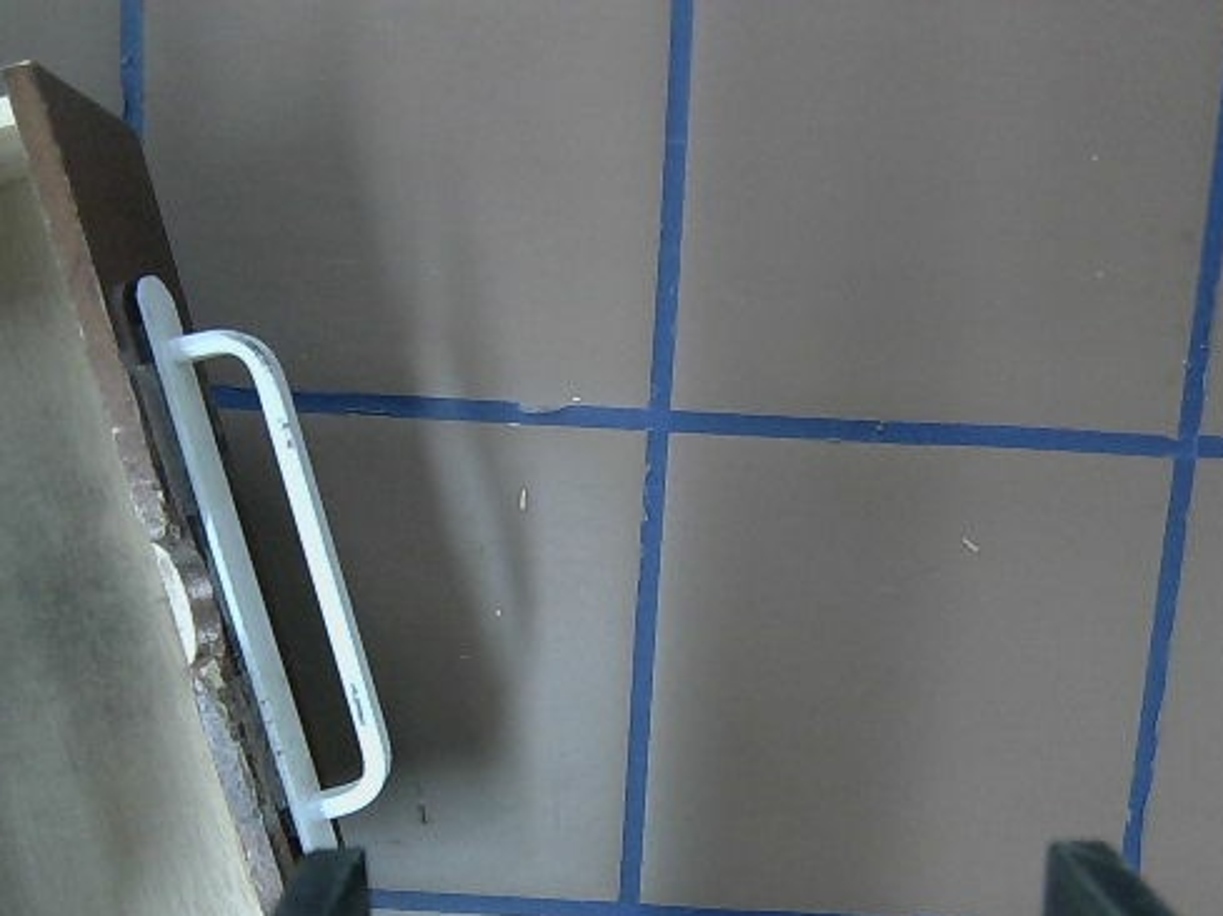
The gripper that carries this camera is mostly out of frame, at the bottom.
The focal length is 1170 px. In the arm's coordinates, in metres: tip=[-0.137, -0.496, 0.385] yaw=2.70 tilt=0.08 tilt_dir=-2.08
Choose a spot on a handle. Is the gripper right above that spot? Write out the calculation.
Handle: pixel (176, 349)
Where the gripper would land: (661, 573)
Offset right in the image ≈ -0.153 m
Offset up in the image ≈ 0.090 m
Image right, in the arm's axes = (cos(yaw), sin(yaw)) = (cos(2.70), sin(2.70)) = (-0.904, 0.427)
Image up, in the arm's axes = (-sin(yaw), cos(yaw)) = (-0.427, -0.904)
Move = offset right × image right + offset up × image up = -0.153 × (-0.904, 0.427) + 0.090 × (-0.427, -0.904) = (0.100, -0.147) m
New position = tip + move = (-0.137, -0.496) + (0.100, -0.147) = (-0.037, -0.643) m
Length of the move = √(0.100² + (-0.147)²) = 0.178 m
Lined up (within 0.02 m)? 0.178 ≥ 0.02, so no
